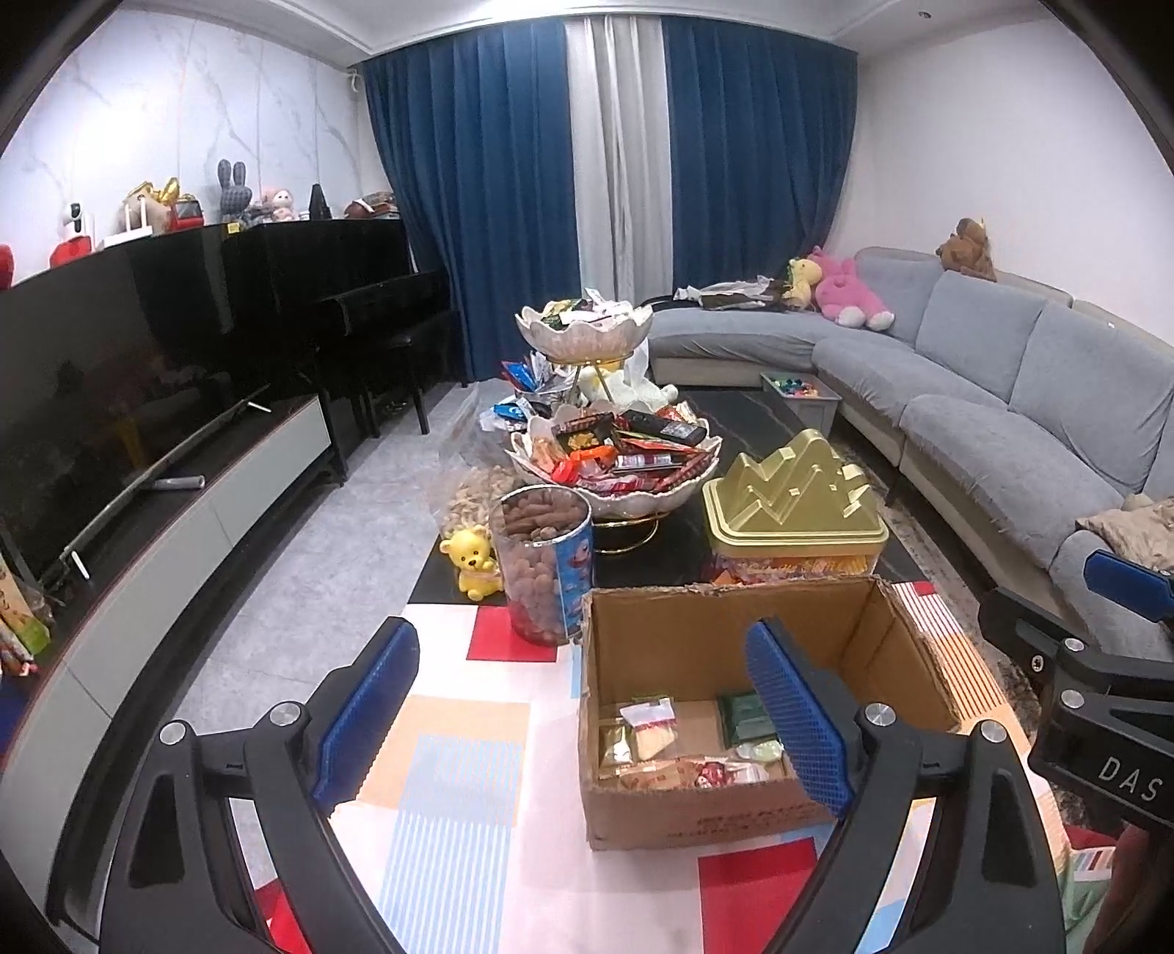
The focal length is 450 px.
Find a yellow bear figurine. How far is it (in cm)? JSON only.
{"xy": [467, 548], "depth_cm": 49.7}
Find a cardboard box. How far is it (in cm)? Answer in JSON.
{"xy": [674, 641], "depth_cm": 32.9}
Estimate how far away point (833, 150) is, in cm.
183.7
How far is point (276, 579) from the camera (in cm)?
117.4
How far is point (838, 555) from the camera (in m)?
0.42
